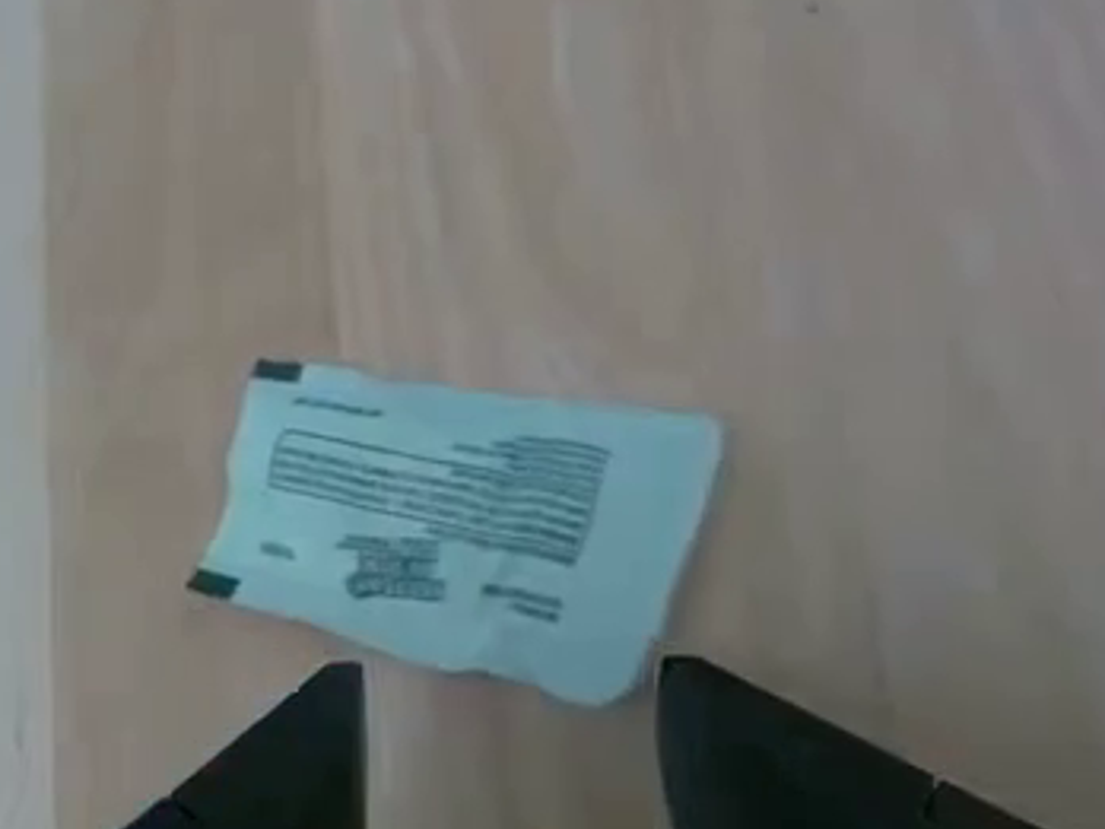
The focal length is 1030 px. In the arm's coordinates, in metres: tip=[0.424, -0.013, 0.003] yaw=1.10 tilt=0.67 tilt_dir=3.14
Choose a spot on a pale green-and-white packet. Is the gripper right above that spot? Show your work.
Pale green-and-white packet: at (458, 522)
Spot straight below the gripper: (525, 698)
Offset right in the image ≈ -0.007 m
Offset up in the image ≈ 0.021 m
Image right, in the arm's axes = (cos(yaw), sin(yaw)) = (cos(1.10), sin(1.10)) = (0.454, 0.891)
Image up, in the arm's axes = (-sin(yaw), cos(yaw)) = (-0.891, 0.454)
Move = offset right * image right + offset up * image up = -0.007 * (0.454, 0.891) + 0.021 * (-0.891, 0.454) = (-0.022, 0.003) m
Goal = tip + move = (0.424, -0.013) + (-0.022, 0.003) = (0.402, -0.010) m
Distance to move = sqrt((-0.022)^2 + 0.003^2) = 0.022 m
Lined up (within 0.02 m)? 0.022 >= 0.02, so no
